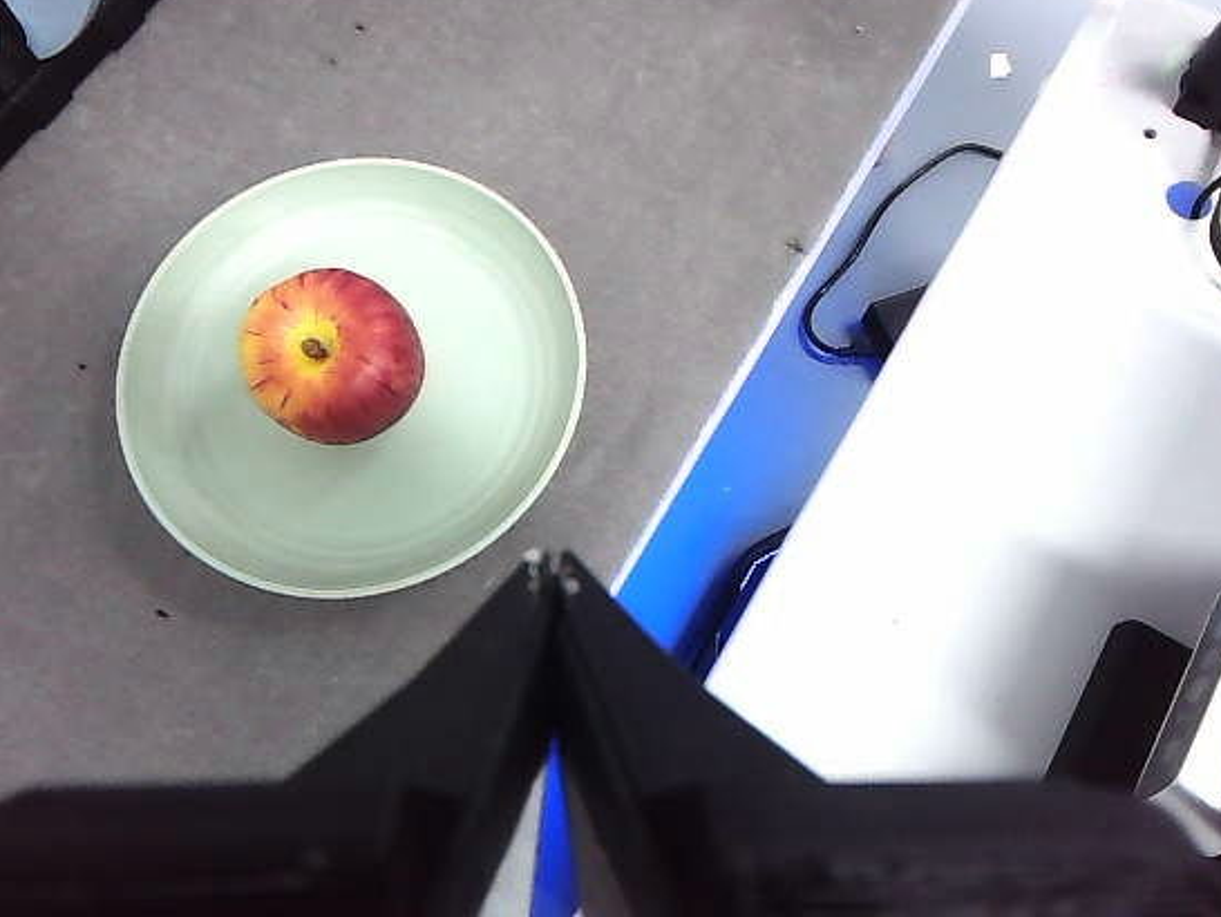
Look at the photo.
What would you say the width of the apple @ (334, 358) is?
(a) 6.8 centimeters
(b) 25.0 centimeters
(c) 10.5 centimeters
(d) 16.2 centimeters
(a) 6.8 centimeters
